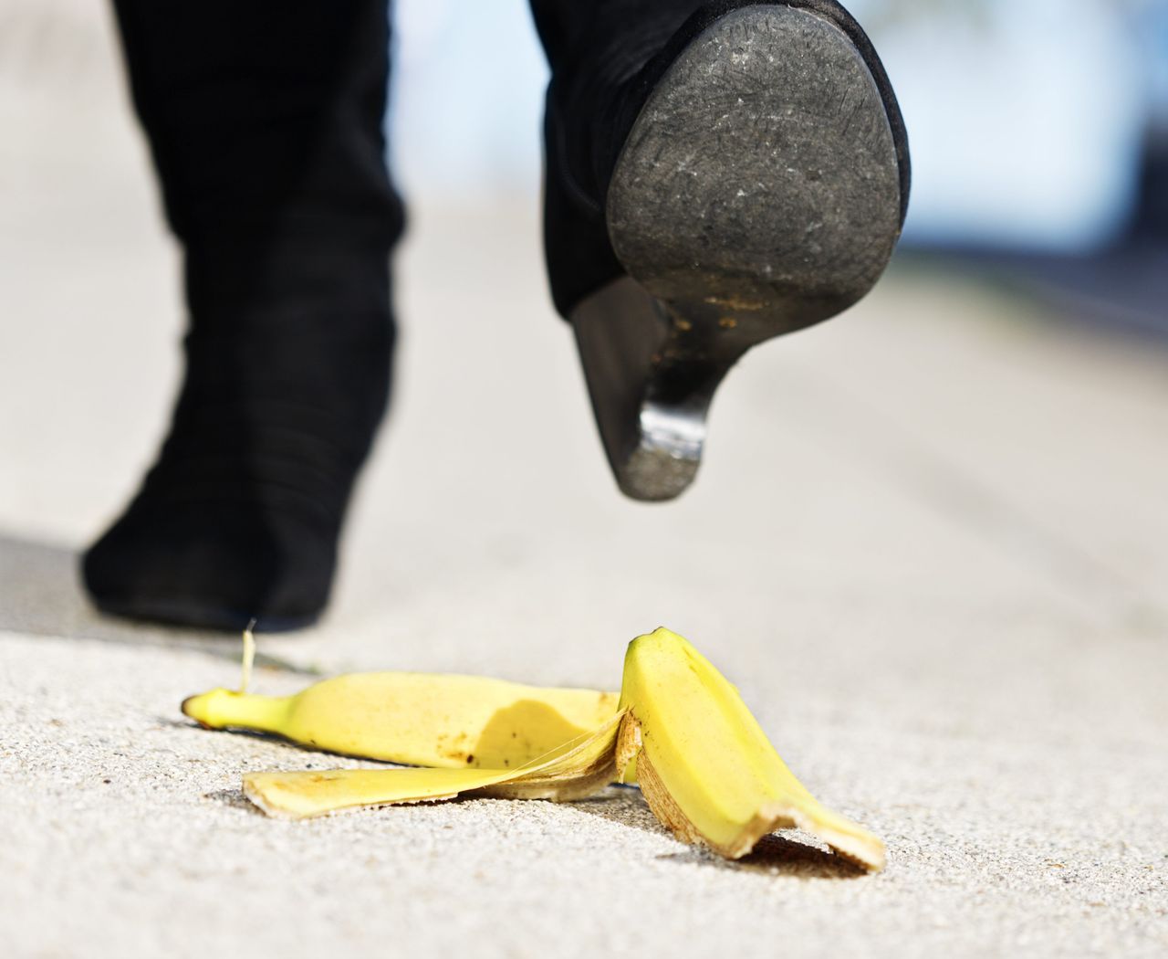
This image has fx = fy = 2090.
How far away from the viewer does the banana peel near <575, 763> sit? About 65.1 cm.
